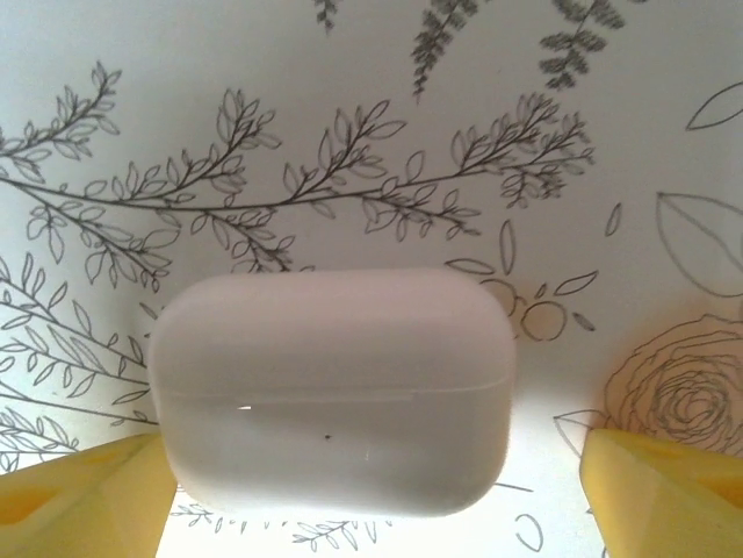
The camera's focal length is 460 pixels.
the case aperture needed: 0.04 meters.
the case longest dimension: 0.06 meters.
